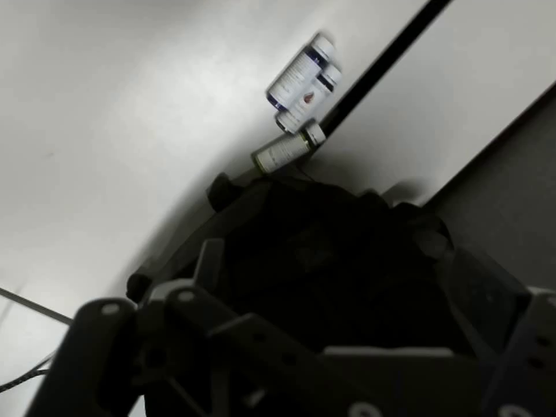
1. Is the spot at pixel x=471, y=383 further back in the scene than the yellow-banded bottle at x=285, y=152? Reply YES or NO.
NO
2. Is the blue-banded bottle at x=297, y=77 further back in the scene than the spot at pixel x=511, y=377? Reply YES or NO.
YES
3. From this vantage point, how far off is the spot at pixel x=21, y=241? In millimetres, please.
It's roughly 479 mm from the lens.
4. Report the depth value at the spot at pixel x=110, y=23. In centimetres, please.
38.4 cm, roughly.
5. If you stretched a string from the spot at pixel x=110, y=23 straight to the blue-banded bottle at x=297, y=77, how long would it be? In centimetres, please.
That's roughly 17.9 cm.
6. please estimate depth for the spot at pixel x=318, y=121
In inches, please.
The depth is 17.8 in.
